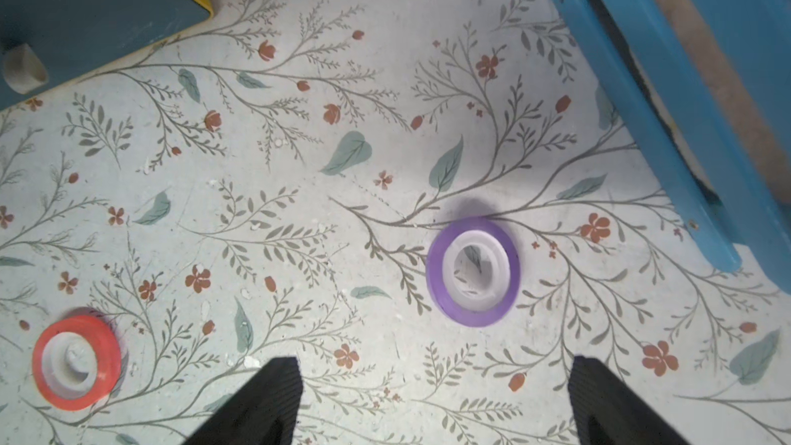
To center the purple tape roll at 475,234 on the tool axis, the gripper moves 2.3cm right and 2.4cm down.
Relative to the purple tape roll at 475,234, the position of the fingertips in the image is lower.
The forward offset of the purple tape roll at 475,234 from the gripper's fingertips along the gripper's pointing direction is 10.3cm.
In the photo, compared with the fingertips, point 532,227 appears higher.
